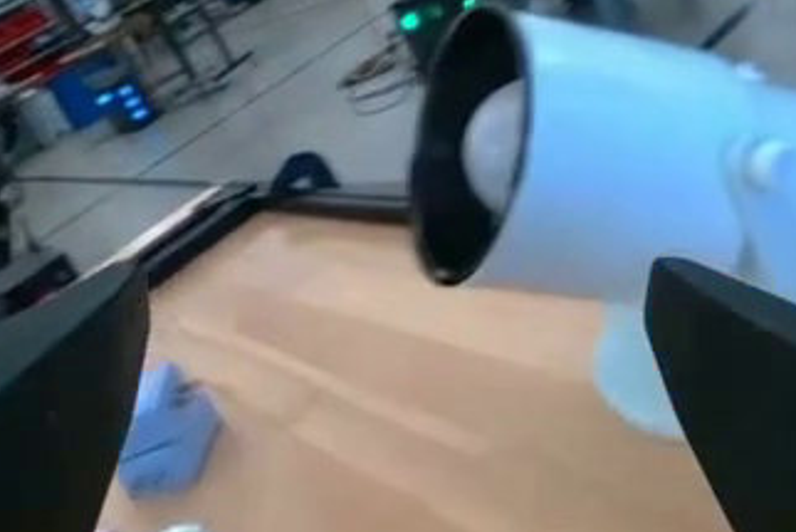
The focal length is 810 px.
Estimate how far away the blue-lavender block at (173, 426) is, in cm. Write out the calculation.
Actual span ≈ 6.6 cm
Edges: (155, 493), (187, 378)
Span in the image = √((187 - 155)² + (493 - 378)²) = 119 px
Depth = focal length × actual span / span in the image = 810 × 6.6 / 119 = 44.9 cm
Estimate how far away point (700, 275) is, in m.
0.098
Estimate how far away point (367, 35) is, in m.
5.226
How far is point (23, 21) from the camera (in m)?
5.074
